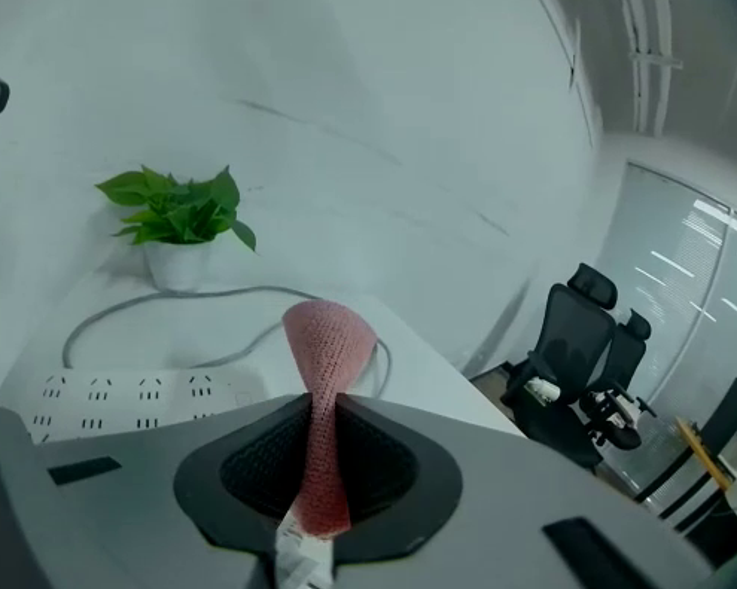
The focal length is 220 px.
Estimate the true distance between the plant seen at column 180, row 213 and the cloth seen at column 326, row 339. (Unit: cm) 23.9 centimetres
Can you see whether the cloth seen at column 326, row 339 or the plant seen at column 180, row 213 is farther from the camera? The plant
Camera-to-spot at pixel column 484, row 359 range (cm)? 167.2 centimetres
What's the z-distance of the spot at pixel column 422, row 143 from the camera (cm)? 46.0 centimetres
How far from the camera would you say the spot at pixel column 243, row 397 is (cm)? 16.5 centimetres
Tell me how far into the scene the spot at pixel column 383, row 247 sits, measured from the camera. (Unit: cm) 54.6 centimetres
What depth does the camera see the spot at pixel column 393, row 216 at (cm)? 51.9 centimetres
